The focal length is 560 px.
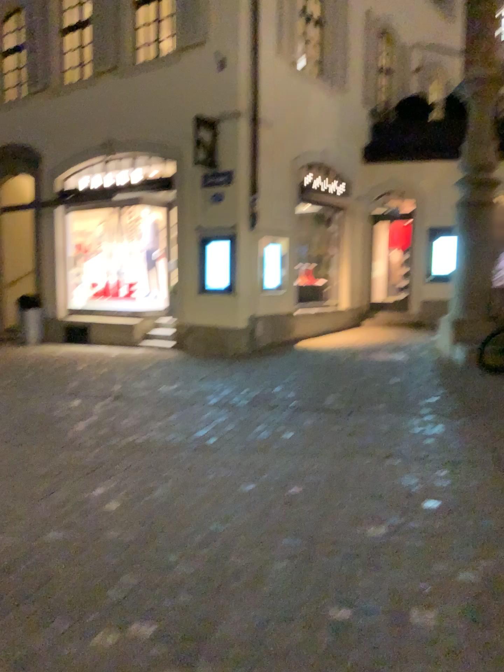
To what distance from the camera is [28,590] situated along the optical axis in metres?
2.34

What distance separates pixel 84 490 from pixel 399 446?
94.7 inches

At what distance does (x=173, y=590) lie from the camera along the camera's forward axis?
2.32m

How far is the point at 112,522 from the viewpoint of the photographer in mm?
2998

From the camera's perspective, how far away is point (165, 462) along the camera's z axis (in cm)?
410

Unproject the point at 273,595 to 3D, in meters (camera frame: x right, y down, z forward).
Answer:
(0.09, 1.09, 2.29)

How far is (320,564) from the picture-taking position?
8.35 feet

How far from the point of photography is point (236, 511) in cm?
314

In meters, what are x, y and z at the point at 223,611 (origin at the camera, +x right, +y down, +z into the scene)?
(-0.11, 1.10, 2.18)

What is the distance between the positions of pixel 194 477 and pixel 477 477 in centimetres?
187

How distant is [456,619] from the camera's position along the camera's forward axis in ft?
7.00

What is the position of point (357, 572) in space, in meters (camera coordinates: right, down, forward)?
(0.47, 1.08, 2.47)

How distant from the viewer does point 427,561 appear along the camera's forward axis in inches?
101

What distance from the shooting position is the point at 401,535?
9.30ft

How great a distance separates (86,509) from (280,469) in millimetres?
1355
